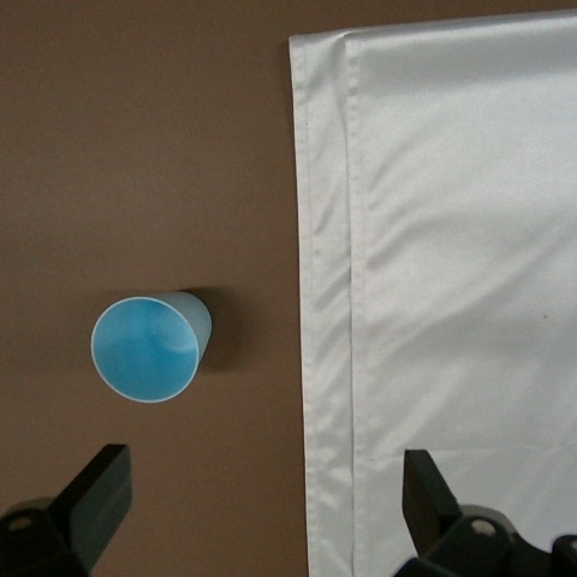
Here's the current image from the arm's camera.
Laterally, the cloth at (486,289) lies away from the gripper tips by 6.5 inches right.
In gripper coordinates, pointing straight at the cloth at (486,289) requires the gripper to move up.
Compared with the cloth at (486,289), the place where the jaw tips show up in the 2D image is lower.
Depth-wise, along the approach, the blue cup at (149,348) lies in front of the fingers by 9.0 inches.
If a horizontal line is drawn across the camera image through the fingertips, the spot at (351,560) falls below it.
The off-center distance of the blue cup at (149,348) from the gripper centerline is 4.5 inches left.
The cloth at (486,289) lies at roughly 15.0 inches from the camera.
